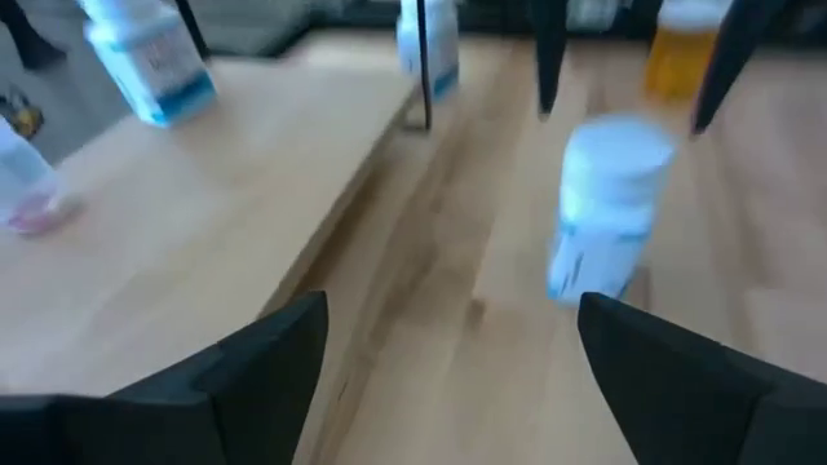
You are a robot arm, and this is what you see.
Q: To tow the white cap at (622,147) farther from the white bottle at (138,38), which way should the robot drag it, left or right?
A: Right
Q: Which of the white bottle at (138,38) or the white cap at (622,147) has the larger y coordinate if y increases downward in the image?
A: The white cap
Q: Consider two claims. First: the white bottle at (138,38) is farther from the lens than the white cap at (622,147). Second: the white cap at (622,147) is farther from the lens than the white bottle at (138,38). Which one is wrong, the first claim or the second claim?
A: The second claim
Q: A puck slides from the white bottle at (138,38) horizontally toward the left border of the image. Will it go over the image's central vertical line?
A: No
Q: Of the gripper's left or right sides in the wrist camera view, which one lacks the white cap at (622,147)?
A: Left
Q: If you crop this photo from the bottom edge upward, is the white bottle at (138,38) the last of the two to be cut away, compared with the white cap at (622,147)?
A: Yes
